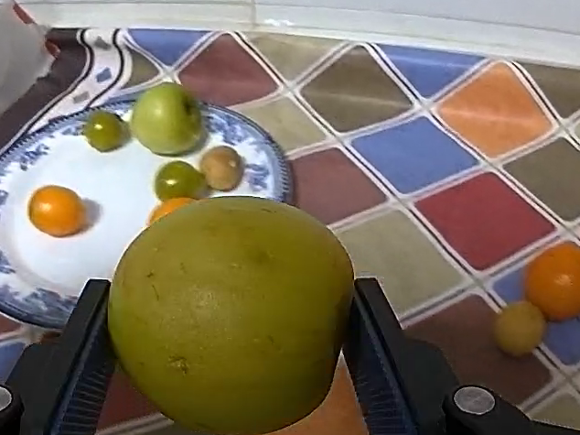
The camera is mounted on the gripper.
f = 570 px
Input: If the small dark green fruit near (105, 130) were knocked straight sideways toward the farther of the photo's left and right edges, which edge would it head for, right or left?
Output: Right
Input: If a flash went off at the camera, which object would its light reach first, the green apple near (166, 116) or the large yellow-green round citrus fruit near (230, 316)?
Output: The large yellow-green round citrus fruit
Input: Shove the small dark green fruit near (105, 130) toward the smaller yellow fruit near (519, 327): does it go right or left in this picture?
Output: Right
Input: Advising a photographer using on-camera flash on two matching objects: which risks being overexposed, the small dark green fruit near (105, 130) or the smaller yellow fruit near (519, 327)?
Output: The smaller yellow fruit
Input: Would a person facing the camera see the small orange citrus near (57, 211) to the right of the green apple near (166, 116)?
Output: Yes
Input: Reading the photo row by row from the bottom, which of the smaller yellow fruit near (519, 327) or the green apple near (166, 116) would you reach first?
Output: The smaller yellow fruit
